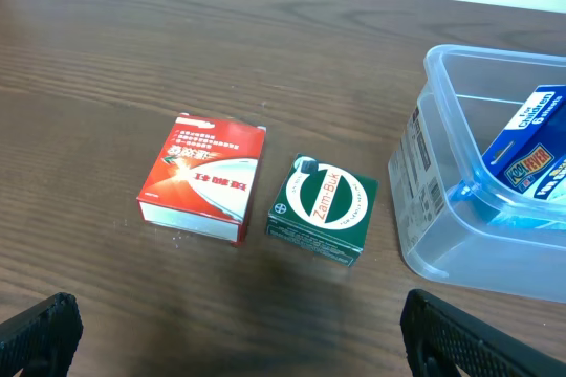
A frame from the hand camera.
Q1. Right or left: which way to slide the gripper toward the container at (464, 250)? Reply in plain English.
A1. Confirmed: right.

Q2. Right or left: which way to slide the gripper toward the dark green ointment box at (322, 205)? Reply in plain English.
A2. Confirmed: right.

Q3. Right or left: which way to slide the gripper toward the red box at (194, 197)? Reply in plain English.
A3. Confirmed: left.

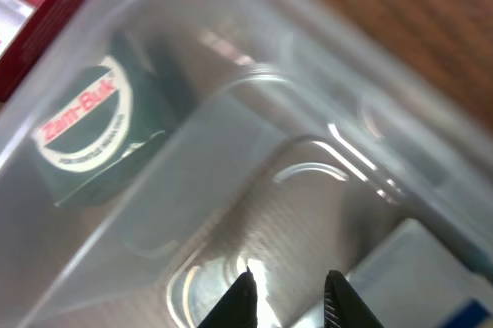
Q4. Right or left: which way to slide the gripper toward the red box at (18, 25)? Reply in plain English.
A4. Confirmed: left.

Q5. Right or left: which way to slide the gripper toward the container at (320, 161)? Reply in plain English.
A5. Confirmed: right.

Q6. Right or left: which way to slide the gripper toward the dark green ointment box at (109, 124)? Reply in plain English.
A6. Confirmed: left.

